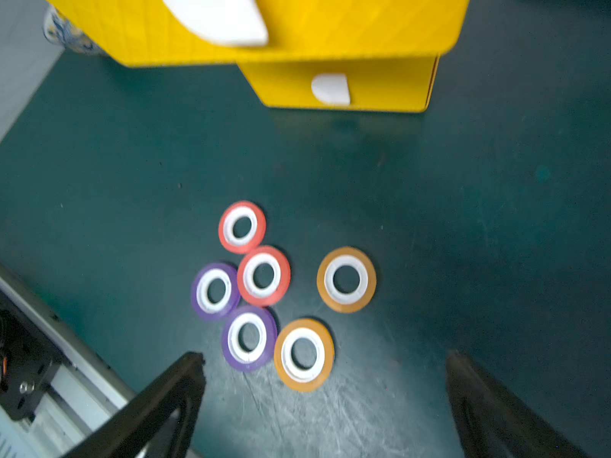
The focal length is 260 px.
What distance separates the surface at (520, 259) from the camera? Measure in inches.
8.2 inches

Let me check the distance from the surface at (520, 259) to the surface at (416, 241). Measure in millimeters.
83 millimeters

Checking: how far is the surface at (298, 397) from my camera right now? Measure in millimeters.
228 millimeters

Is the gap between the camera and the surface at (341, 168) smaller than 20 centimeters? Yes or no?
No

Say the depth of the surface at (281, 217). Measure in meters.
0.276 meters

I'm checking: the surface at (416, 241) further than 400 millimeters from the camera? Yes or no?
No

